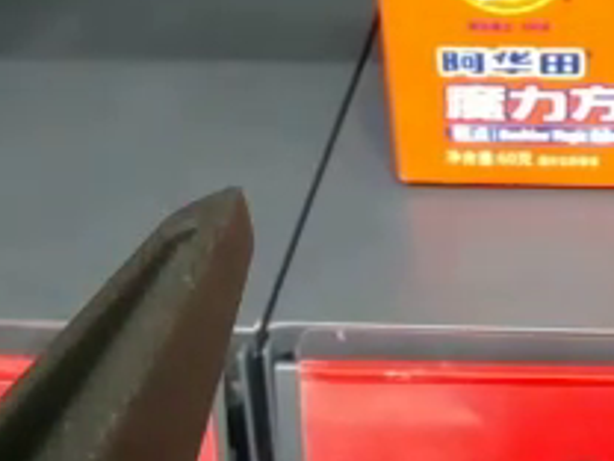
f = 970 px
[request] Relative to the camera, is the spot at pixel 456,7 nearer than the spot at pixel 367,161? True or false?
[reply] True.
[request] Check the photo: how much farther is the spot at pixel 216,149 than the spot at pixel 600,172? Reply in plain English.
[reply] With the spot at pixel 600,172 set to zero depth, the spot at pixel 216,149 sits at 0.052 m.
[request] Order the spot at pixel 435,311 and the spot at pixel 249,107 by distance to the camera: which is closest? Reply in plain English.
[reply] Looking at the spot at pixel 435,311 and the spot at pixel 249,107, what sits nearer the lens is the spot at pixel 435,311.
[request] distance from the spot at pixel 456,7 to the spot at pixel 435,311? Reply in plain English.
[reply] The Euclidean distance from the spot at pixel 456,7 to the spot at pixel 435,311 measures 0.075 m.
